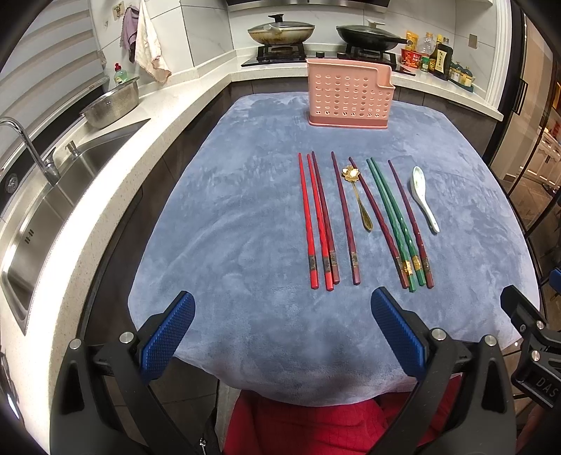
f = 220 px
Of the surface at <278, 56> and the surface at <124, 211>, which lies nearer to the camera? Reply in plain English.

Looking at the surface at <278, 56> and the surface at <124, 211>, the camera sits closer to the surface at <124, 211>.

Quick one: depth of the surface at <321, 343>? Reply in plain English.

The surface at <321, 343> lies at roughly 19.2cm from the camera.

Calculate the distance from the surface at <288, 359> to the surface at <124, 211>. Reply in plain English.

Going straight from the surface at <288, 359> to the surface at <124, 211> covers 32.8cm.

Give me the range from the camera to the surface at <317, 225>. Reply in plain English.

The camera sees the surface at <317, 225> at a depth of 27.5cm.

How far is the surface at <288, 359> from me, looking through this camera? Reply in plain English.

The depth of the surface at <288, 359> is 18.6cm.

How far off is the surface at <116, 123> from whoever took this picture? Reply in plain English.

By my estimate, the surface at <116, 123> is 51.1cm from the camera.

